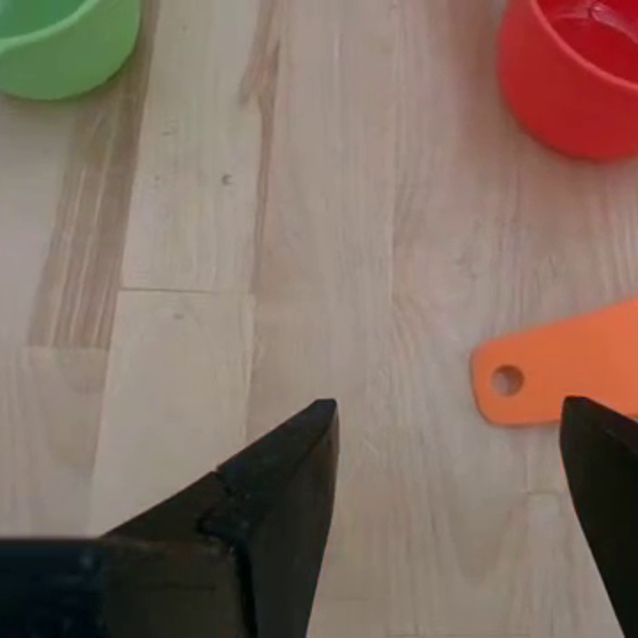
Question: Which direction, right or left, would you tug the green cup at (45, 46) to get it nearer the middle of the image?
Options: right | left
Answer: right

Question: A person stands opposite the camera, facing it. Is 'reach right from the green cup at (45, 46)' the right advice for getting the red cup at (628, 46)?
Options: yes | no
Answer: no

